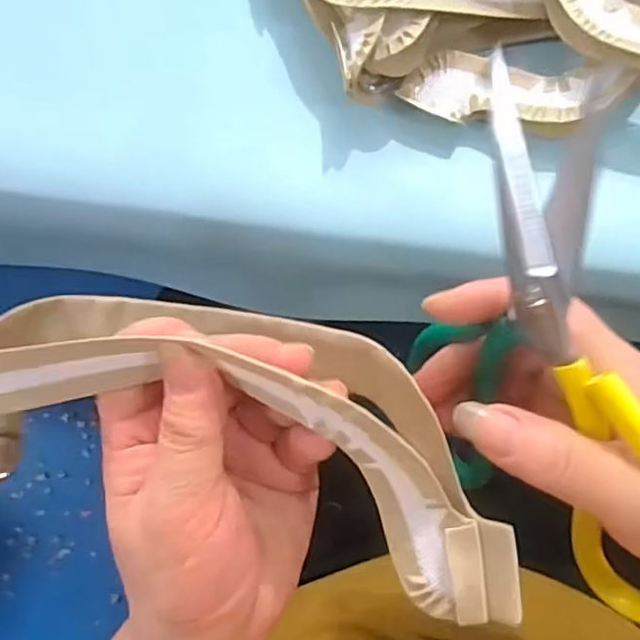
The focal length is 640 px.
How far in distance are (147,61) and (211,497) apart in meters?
0.258

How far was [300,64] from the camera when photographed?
337 millimetres

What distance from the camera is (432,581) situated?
0.689 ft

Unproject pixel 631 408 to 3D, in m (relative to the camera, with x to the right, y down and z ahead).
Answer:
(0.096, 0.027, 0.190)

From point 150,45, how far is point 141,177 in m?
0.073

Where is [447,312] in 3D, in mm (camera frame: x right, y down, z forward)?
(46, -3, 222)

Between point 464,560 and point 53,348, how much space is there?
0.150 meters

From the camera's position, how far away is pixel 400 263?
0.334 m

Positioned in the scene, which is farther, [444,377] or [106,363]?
[444,377]

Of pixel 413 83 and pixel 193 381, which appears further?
pixel 413 83

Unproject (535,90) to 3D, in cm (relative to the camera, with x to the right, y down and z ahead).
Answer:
(10.6, -11.2, 30.3)

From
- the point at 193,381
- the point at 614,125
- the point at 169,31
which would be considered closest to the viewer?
the point at 193,381

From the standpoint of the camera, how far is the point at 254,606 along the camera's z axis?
0.750ft

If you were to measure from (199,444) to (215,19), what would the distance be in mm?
249

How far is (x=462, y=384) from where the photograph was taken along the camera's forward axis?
0.250 metres

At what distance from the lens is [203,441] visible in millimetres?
209

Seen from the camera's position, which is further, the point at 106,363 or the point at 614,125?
the point at 614,125

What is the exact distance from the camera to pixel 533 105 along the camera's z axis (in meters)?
0.301

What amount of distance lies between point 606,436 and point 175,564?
5.51 inches

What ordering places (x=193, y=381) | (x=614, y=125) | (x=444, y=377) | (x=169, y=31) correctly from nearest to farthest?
1. (x=193, y=381)
2. (x=444, y=377)
3. (x=614, y=125)
4. (x=169, y=31)

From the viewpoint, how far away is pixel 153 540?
0.680ft

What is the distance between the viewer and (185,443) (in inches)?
8.14

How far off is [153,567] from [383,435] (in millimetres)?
86
